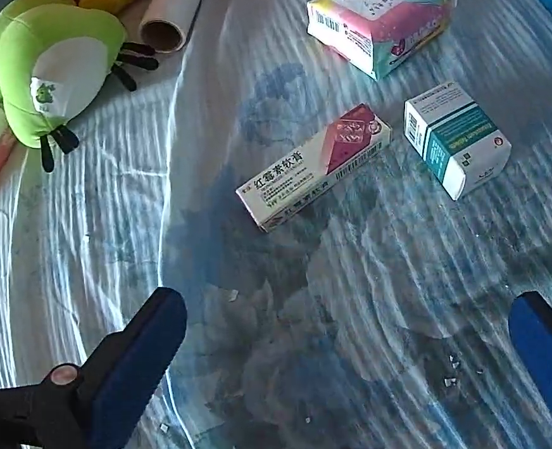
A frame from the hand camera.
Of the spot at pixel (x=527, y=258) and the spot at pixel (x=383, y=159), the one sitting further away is the spot at pixel (x=383, y=159).
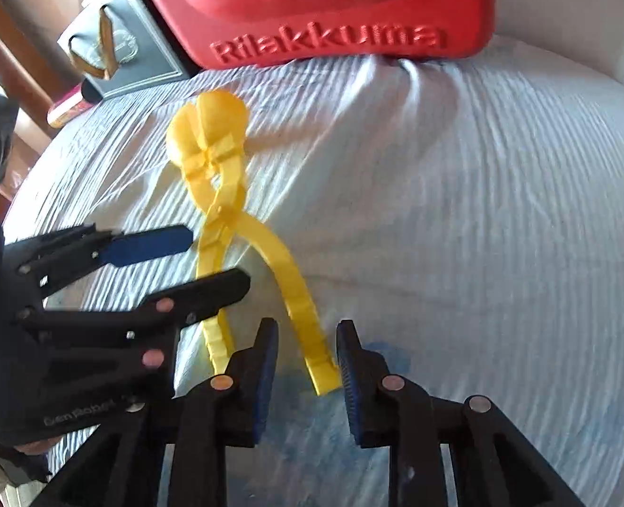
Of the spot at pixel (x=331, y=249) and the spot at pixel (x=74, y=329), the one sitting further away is the spot at pixel (x=331, y=249).
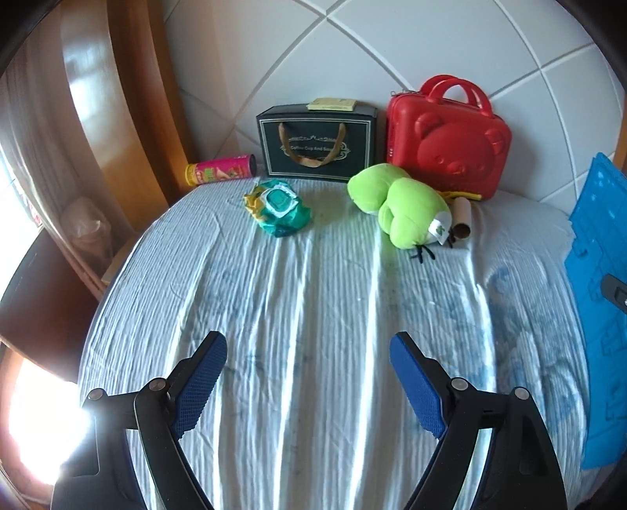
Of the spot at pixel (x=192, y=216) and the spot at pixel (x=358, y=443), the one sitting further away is the spot at pixel (x=192, y=216).
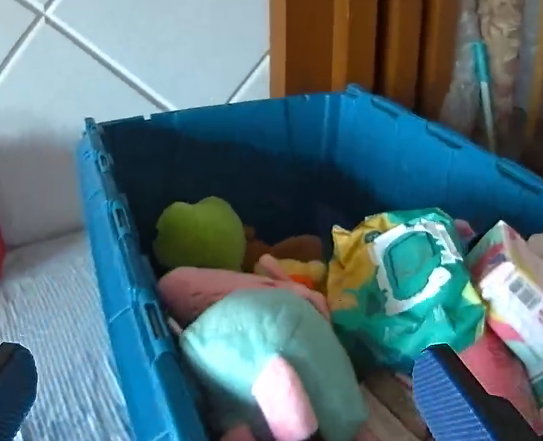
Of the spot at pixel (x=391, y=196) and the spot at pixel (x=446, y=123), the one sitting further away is the spot at pixel (x=446, y=123).
